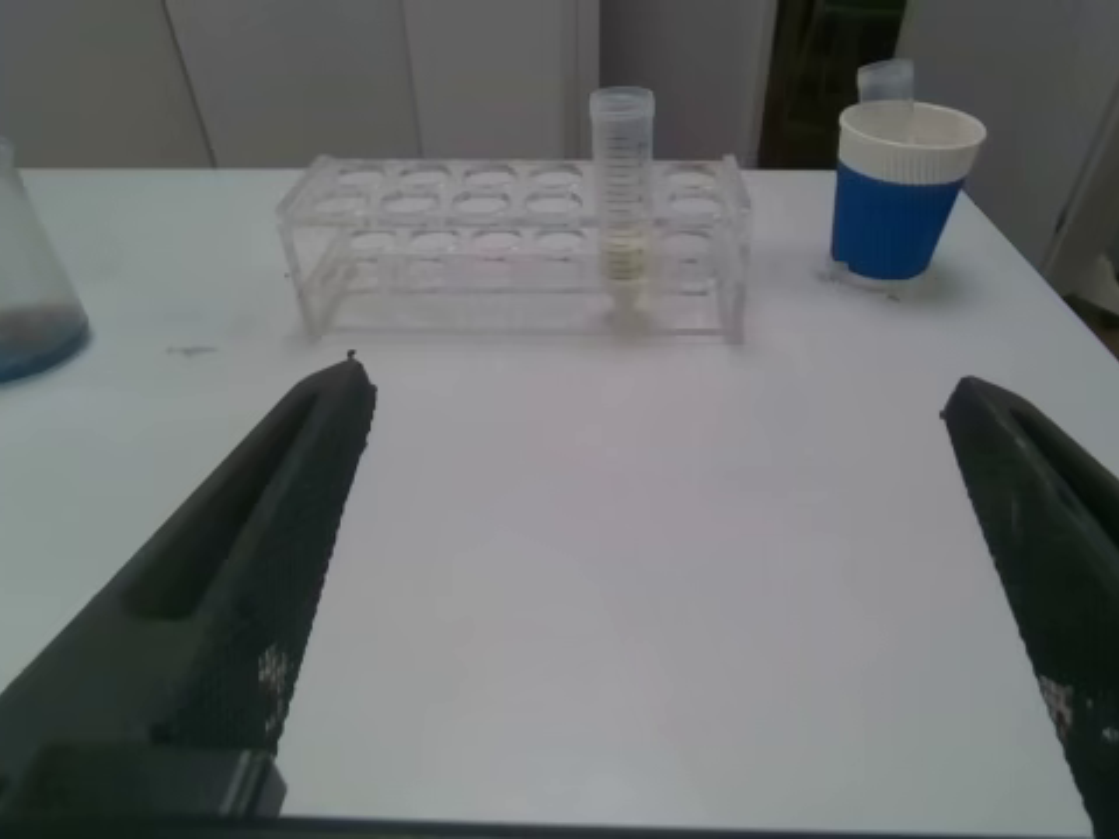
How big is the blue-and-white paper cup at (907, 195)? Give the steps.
True size ≈ 10.3 cm
Opposite edges: (902, 282), (914, 103)
Size in the image = √((914 − 902)² + (282 − 103)²) = 179 px
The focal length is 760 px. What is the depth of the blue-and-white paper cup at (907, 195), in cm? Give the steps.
Distance = focal length × true size ÷ size in the image = 760 × 10.3 ÷ 179 = 43.7 cm
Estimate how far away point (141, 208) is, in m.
0.554
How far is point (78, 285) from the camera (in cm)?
47.1
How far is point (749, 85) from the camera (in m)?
1.163
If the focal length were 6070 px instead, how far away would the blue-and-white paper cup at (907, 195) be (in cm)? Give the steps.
Distance = focal length × true size ÷ size in the image = 6070 × 10.3 ÷ 179 = 349.3 cm
